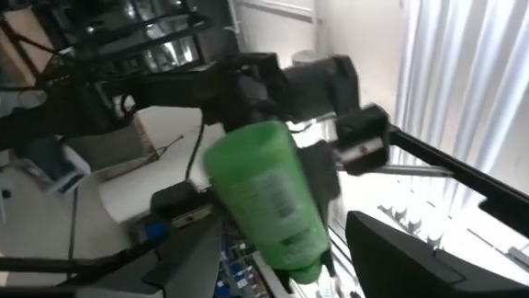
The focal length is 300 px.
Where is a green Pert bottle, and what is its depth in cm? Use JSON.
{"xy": [252, 162], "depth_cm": 11.3}
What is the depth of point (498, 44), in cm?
135.7
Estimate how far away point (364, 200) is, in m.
2.992
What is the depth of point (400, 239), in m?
0.081
